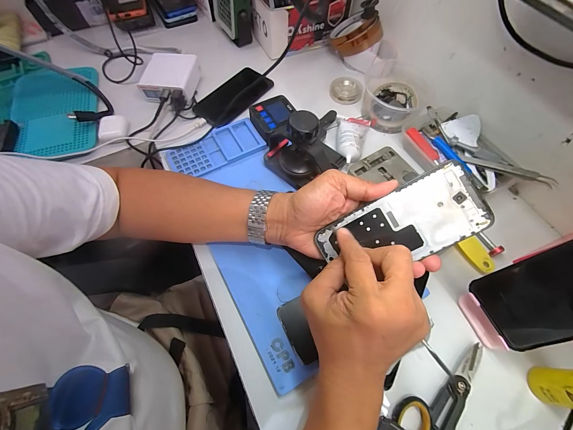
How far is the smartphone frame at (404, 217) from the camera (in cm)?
26.5
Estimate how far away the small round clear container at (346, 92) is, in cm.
50.2
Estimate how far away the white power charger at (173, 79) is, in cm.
48.7
